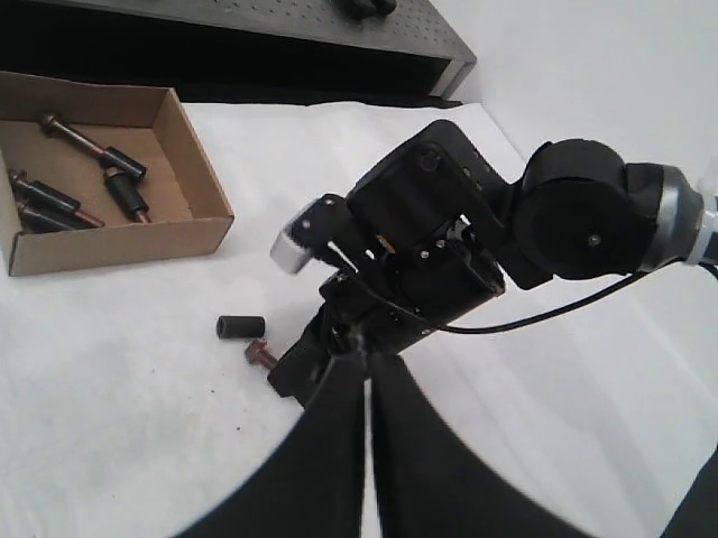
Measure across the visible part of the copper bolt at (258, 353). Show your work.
True size ≈ 2.5 cm
Edges: (251, 342), (268, 369)
Apparent size = √((268 - 251)² + (369 - 342)²) = 32 px
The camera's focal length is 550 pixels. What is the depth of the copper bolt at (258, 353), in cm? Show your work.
Distance from the camera = focal length × true size / apparent size = 550 × 2.5 / 32 = 43.0 cm
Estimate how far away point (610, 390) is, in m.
0.651
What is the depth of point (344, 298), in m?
0.333
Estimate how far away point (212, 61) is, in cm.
62.3
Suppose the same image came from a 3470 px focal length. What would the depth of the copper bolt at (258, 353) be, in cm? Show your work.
Distance from the camera = focal length × true size / apparent size = 3470 × 2.5 / 32 = 271.1 cm
